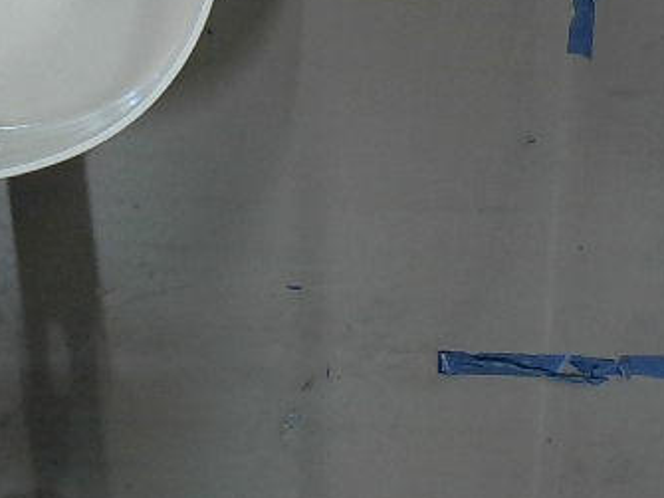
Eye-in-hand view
- what depth is the surface at <444, 471> at
Measure in meters. No need to be exact. Reply in plain English.
- As far as I can tell, the surface at <444, 471> is 0.42 metres from the camera.
- how far away is the surface at <322, 235> from the camera in this shot
Measure in meters. No need to be exact. Reply in plain English.
- As far as I can tell, the surface at <322, 235> is 0.40 metres from the camera.
- What depth would a depth sensor at the camera report for the surface at <571, 314> (meters)? No need to be exact. Reply in plain English.
- The depth of the surface at <571, 314> is 0.40 metres.
- How far is the surface at <528, 262> from where the picture was taken (meters)? No need to be exact. Reply in plain English.
- The scene depth at the surface at <528, 262> is 0.40 metres.
